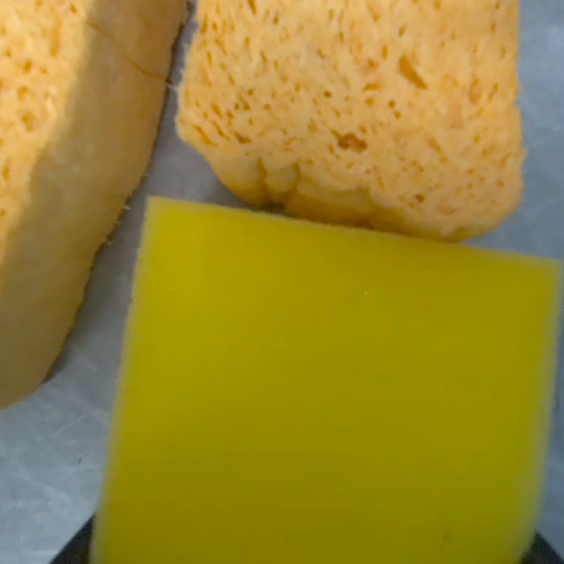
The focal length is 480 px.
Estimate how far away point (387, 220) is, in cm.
8.1
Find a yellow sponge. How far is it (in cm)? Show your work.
Location: (328, 414)
Opposite edges: (110, 444), (540, 507)
Size in the image = sqrt((540 - 110)**2 + (507 - 444)**2) = 435 px
Real size ~ 6.8 cm
Depth = focal length * real size / size in the image = 480 * 6.8 / 435 = 7.5 cm
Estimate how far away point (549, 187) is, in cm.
11.0
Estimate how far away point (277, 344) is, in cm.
7.7
